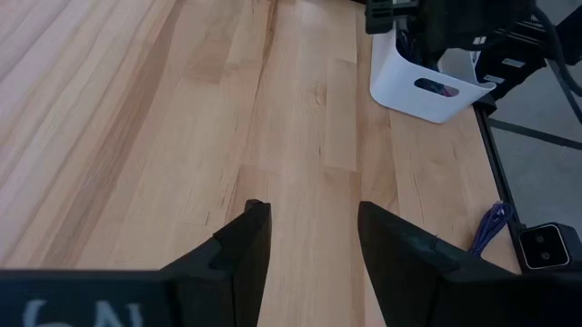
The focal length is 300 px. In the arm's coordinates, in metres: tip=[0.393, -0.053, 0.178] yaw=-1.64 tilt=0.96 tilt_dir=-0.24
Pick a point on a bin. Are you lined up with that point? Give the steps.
Bin: pixel (427, 86)
Spot straight below the gripper: (258, 302)
Offset right in the picture ≈ 0.201 m
Offset up in the picture ≈ 0.258 m
Picture right, in the arm's axes = (cos(yaw), sin(yaw)) = (cos(-1.64), sin(-1.64)) = (-0.069, -0.998)
Picture up, in the arm's axes = (-sin(yaw), cos(yaw)) = (0.998, -0.069)
Move = offset right × picture right + offset up × picture up = 0.201 × (-0.069, -0.998) + 0.258 × (0.998, -0.069) = (0.244, -0.218) m
Target = tip + move = (0.393, -0.053) + (0.244, -0.218) = (0.637, -0.271) m
Length of the move = √(0.244² + (-0.218)²) = 0.327 m
Lined up (within 0.02 m)? 0.327 ≥ 0.02, so no
